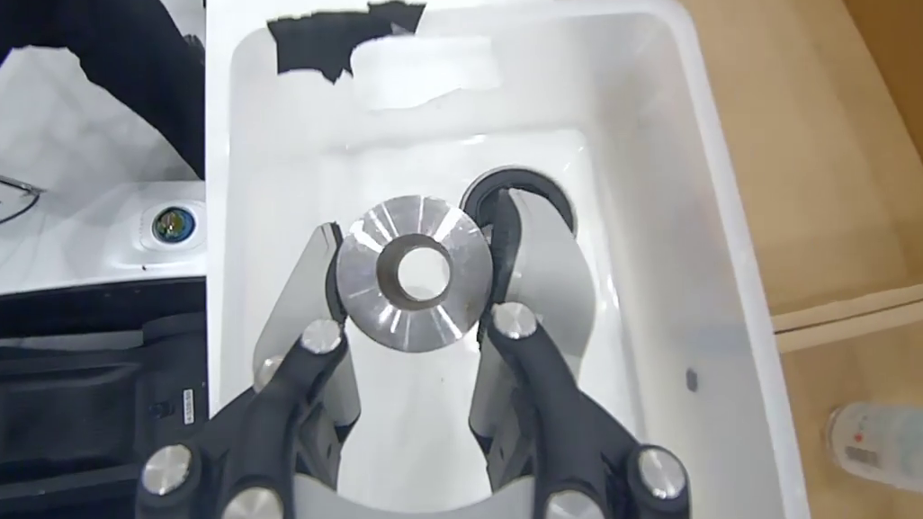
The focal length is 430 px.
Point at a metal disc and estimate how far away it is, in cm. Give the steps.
Location: (362, 284)
Edges: (414, 195), (414, 352)
Apparent span = 352 − 195 = 157 px
Real span ≈ 4.0 cm
Distance = focal length × real span ÷ apparent span = 430 × 4.0 ÷ 157 = 11.0 cm
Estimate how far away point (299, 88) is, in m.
0.212
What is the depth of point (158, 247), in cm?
48.7
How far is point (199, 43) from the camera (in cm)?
92.7
